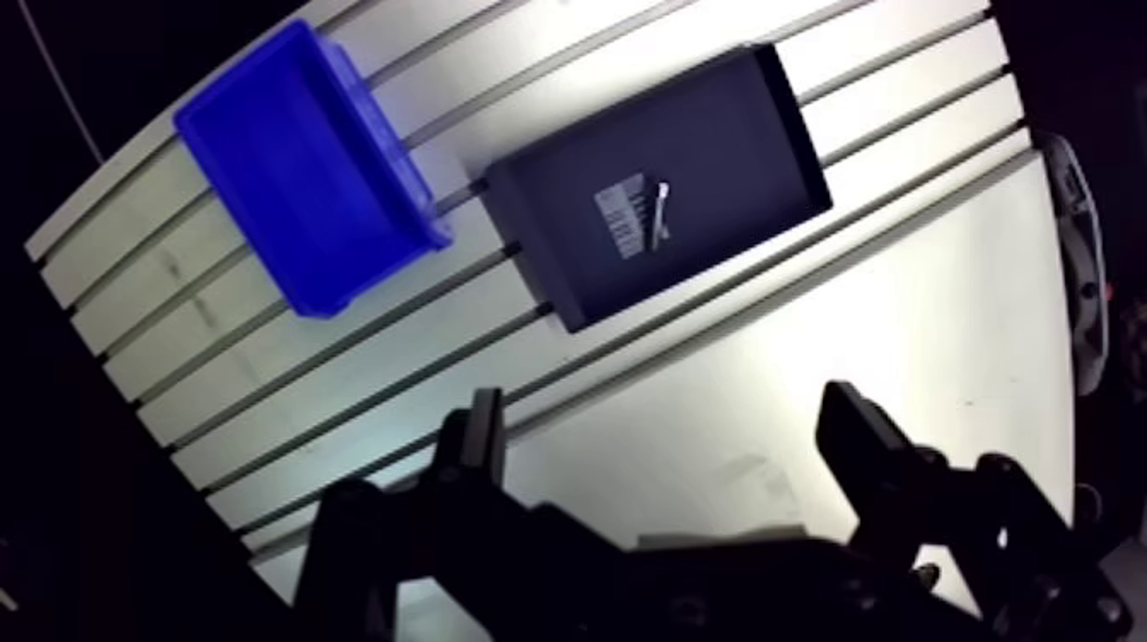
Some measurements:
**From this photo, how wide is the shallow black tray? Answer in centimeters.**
12.9

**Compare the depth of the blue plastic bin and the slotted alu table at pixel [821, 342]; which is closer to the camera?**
blue plastic bin

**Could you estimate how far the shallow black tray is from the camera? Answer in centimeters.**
43.0

